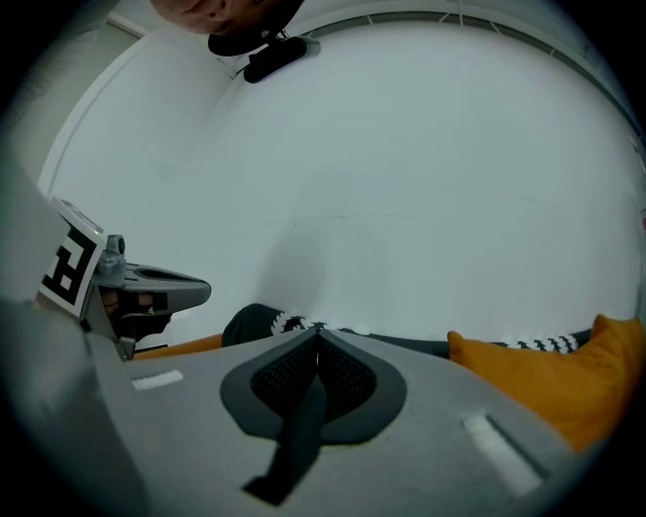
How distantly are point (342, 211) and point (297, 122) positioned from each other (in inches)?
18.43

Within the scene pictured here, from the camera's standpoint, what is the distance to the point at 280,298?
45.4 cm

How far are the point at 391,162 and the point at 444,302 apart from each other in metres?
0.370

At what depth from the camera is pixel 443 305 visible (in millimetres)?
274

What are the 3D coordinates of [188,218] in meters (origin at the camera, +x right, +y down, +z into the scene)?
(-0.868, -0.243, 0.790)

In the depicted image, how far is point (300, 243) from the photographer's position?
1.444 feet

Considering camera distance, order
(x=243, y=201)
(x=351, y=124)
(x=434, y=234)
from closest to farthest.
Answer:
1. (x=434, y=234)
2. (x=351, y=124)
3. (x=243, y=201)

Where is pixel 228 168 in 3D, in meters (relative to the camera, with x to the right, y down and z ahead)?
(-0.485, -0.457, 0.657)

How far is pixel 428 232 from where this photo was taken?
30.3 cm

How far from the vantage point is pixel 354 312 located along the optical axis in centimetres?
35.8

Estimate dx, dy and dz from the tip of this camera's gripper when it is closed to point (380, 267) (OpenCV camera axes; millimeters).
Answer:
(143, -27, 236)

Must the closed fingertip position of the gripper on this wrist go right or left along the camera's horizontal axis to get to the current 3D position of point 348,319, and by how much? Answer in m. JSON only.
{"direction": "right", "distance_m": 0.075}

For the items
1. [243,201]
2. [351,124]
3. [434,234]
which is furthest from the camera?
[243,201]

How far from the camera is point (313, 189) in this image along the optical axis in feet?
1.437

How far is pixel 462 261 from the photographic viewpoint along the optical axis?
10.43 inches

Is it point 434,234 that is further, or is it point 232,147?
point 232,147

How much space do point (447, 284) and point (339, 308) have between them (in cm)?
26.1

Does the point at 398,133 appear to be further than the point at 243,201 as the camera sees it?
No

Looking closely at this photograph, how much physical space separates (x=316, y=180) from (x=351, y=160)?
0.121 metres

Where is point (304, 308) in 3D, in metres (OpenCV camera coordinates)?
(-0.049, 0.149, 0.416)

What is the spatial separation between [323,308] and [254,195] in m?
0.486

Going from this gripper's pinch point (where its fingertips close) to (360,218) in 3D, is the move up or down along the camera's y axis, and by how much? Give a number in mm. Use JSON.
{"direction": "up", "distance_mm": 147}

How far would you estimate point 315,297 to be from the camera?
40.5cm

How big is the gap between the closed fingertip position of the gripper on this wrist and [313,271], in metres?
0.309

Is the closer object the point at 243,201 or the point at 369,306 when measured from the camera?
the point at 369,306

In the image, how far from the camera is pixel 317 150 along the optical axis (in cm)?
44.7

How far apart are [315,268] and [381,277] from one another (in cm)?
17.3
